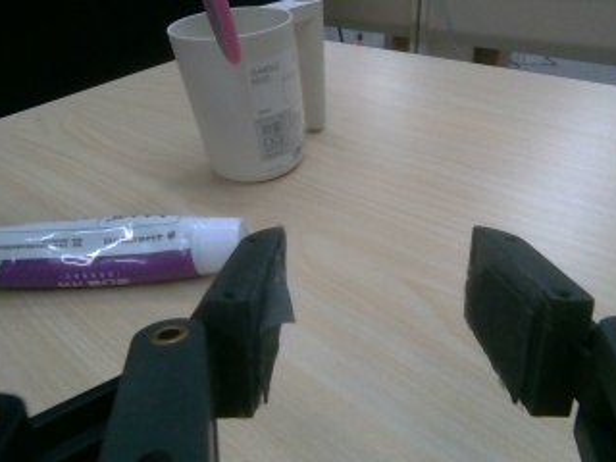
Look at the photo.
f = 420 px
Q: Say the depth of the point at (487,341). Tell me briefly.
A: The estimated depth of the point at (487,341) from the camera is 8.8 cm.
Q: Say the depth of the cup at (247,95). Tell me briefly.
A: The estimated depth of the cup at (247,95) from the camera is 24.6 cm.
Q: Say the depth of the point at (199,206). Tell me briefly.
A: The estimated depth of the point at (199,206) from the camera is 27.2 cm.
